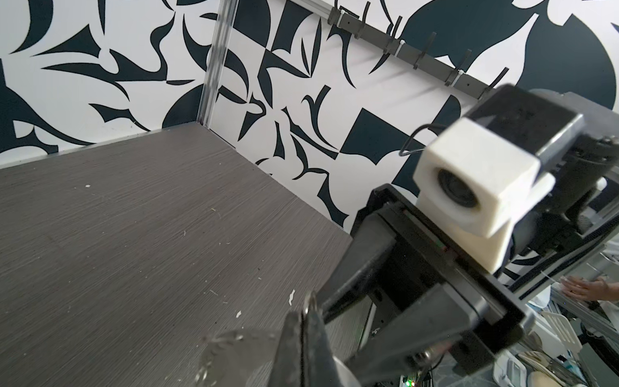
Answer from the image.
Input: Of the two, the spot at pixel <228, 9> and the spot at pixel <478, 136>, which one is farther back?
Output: The spot at pixel <228, 9>.
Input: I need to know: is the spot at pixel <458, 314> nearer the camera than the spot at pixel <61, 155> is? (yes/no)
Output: Yes.
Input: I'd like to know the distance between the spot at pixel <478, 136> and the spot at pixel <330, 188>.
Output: 73.3 centimetres.
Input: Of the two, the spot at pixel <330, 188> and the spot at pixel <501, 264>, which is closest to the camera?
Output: The spot at pixel <501, 264>.
